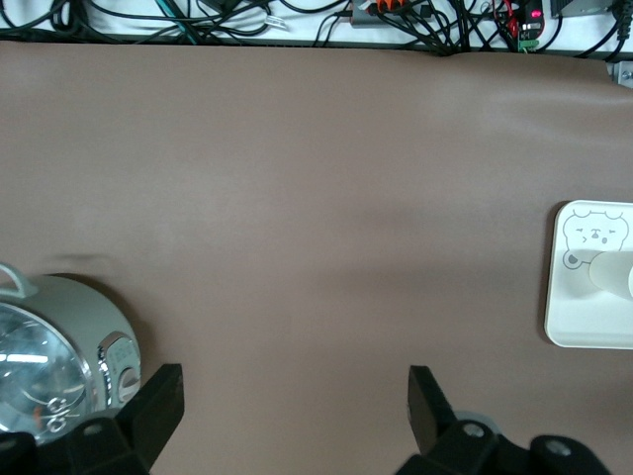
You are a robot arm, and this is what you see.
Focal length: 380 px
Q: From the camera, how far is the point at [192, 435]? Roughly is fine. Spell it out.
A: Five hundred sixty-seven millimetres
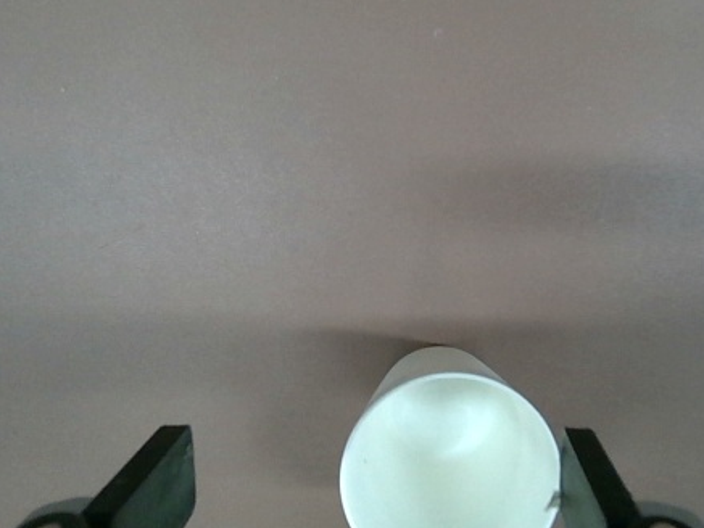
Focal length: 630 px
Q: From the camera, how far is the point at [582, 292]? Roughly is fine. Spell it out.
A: Two hundred ninety millimetres
